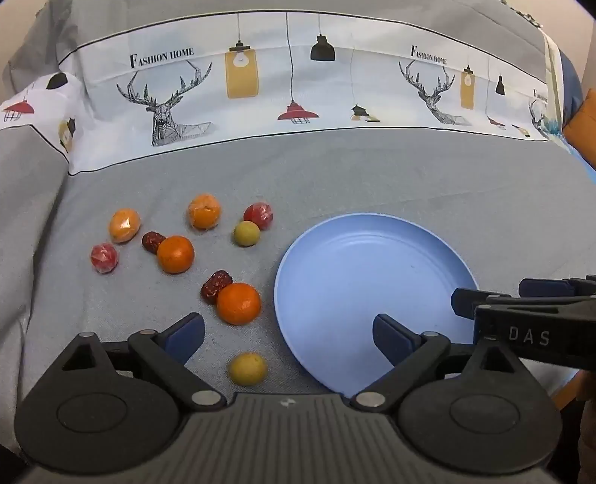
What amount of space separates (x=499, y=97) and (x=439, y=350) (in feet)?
3.112

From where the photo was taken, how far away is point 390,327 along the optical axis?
11.4 cm

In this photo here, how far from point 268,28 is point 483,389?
0.609 metres

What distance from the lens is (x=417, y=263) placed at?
0.278 m

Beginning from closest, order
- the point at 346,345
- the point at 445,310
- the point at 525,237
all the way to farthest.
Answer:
the point at 346,345 → the point at 445,310 → the point at 525,237

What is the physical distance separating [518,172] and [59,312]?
800 millimetres

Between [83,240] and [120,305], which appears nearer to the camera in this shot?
[120,305]

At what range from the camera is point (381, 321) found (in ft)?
0.408

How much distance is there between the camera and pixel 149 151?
0.413 m

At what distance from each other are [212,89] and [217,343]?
1.500 ft

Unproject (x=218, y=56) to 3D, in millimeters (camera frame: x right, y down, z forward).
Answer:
(-153, -364, 442)

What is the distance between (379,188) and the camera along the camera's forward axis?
0.367 metres

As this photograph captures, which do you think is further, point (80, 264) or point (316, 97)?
point (316, 97)

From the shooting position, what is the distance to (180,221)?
12.05 inches

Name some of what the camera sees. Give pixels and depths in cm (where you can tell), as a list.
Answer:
- deer-print band [291, 80]
- grey cloth [374, 178]: 38.1 cm
- yellow-green fruit [248, 369]: 18.6 cm
- orange [238, 303]: 22.1 cm
- dark red date [216, 286]: 23.6 cm

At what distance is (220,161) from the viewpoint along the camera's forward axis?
0.391 meters

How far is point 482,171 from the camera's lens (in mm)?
432

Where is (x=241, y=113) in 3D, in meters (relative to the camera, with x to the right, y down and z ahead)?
(-0.106, -0.244, 0.481)
